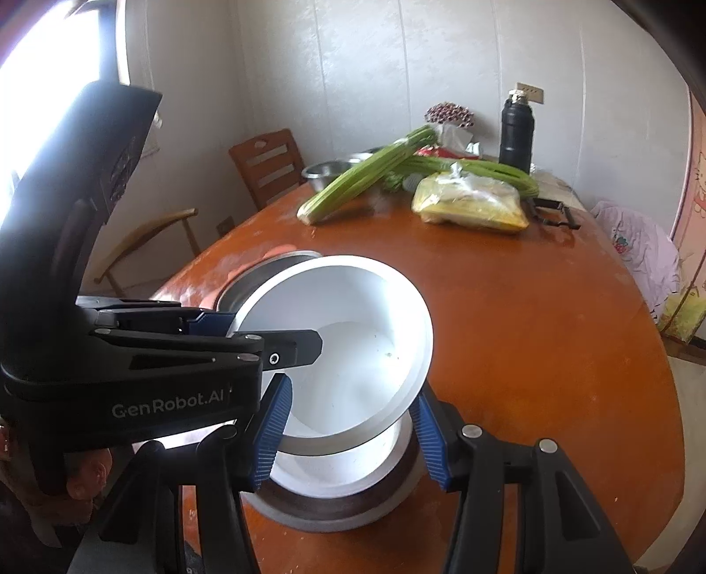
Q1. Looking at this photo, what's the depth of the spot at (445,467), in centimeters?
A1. around 6.6 centimeters

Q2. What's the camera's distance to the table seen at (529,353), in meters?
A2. around 0.241 meters

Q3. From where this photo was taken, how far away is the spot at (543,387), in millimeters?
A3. around 209 millimeters

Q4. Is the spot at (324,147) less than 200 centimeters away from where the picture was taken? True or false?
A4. true

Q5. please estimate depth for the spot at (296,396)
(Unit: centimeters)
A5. around 15.0 centimeters

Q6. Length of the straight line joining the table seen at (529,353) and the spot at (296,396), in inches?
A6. around 9.4 inches

